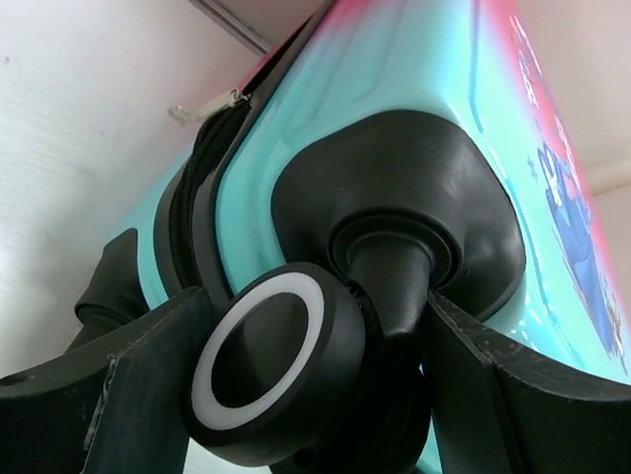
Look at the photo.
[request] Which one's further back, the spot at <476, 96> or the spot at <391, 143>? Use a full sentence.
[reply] Out of the spot at <476, 96> and the spot at <391, 143>, the one further from the camera is the spot at <476, 96>.
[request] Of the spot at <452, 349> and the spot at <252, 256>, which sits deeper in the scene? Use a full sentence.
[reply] Between the spot at <452, 349> and the spot at <252, 256>, the greater distance from the camera belongs to the spot at <252, 256>.
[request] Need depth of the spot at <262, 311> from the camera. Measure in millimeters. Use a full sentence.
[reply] The spot at <262, 311> lies at roughly 115 millimetres from the camera.
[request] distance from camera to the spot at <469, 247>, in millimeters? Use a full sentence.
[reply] From the lens, the spot at <469, 247> is about 145 millimetres away.
